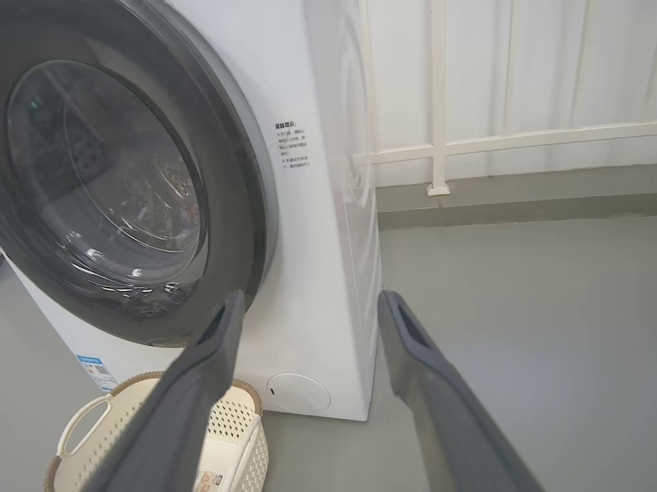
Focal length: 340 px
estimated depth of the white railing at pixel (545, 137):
102 centimetres
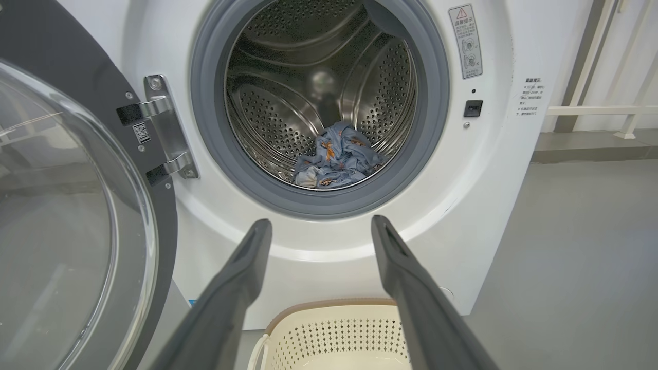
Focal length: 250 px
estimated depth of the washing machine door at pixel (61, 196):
19 centimetres
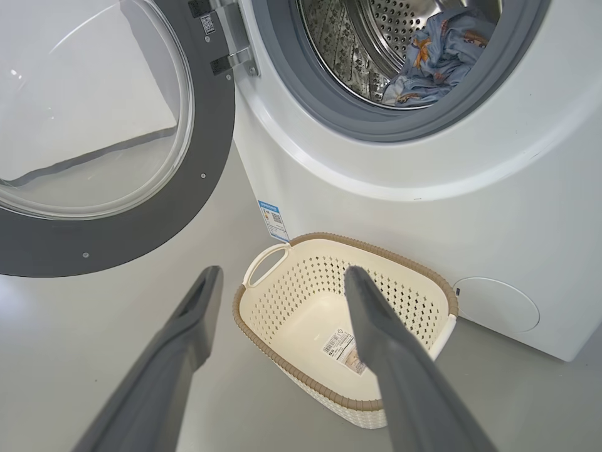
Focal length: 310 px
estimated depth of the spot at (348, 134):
42 centimetres
